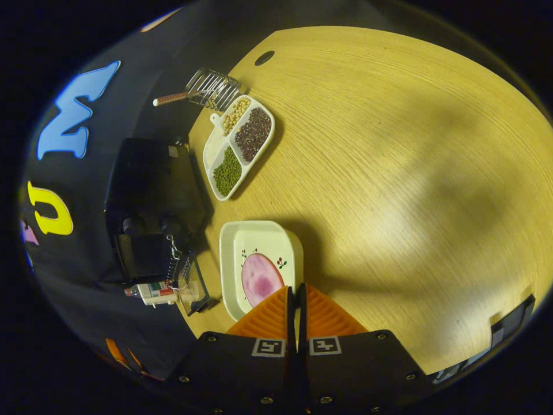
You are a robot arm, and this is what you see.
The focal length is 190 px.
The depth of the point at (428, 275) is 9.9 cm.
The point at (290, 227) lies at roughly 20.1 cm from the camera.
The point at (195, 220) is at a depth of 31.9 cm.
